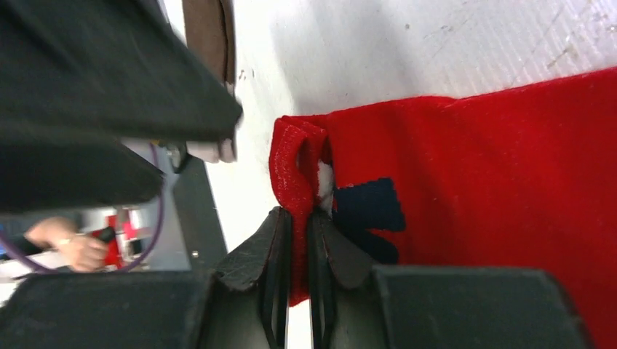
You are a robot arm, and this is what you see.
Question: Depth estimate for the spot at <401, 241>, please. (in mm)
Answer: Roughly 103 millimeters.

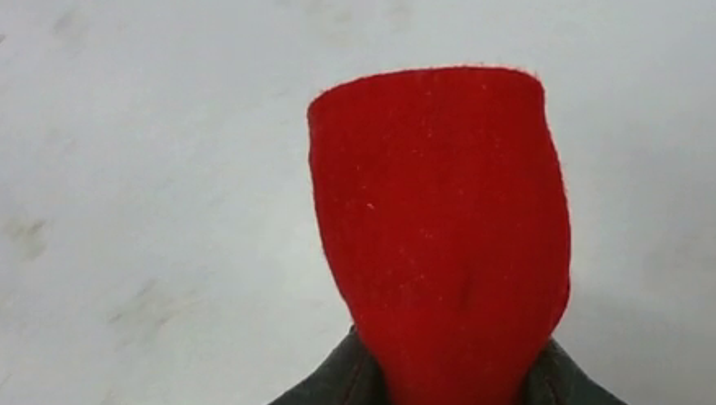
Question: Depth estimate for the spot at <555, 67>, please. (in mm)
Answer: Roughly 295 millimeters.

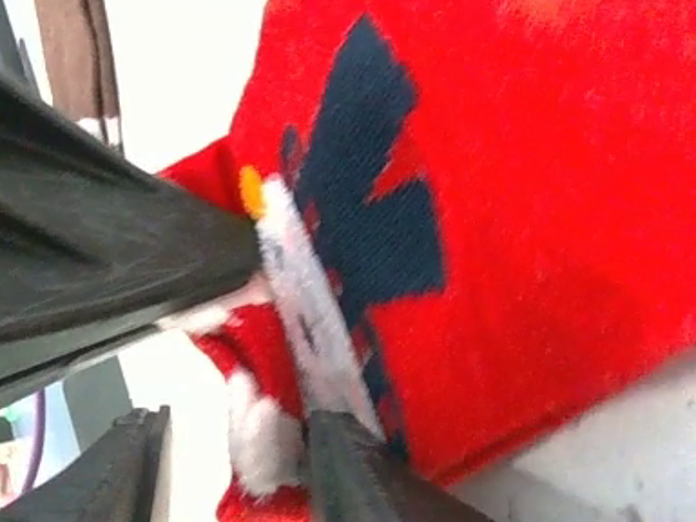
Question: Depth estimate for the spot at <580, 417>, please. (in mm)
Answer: Roughly 103 millimeters.

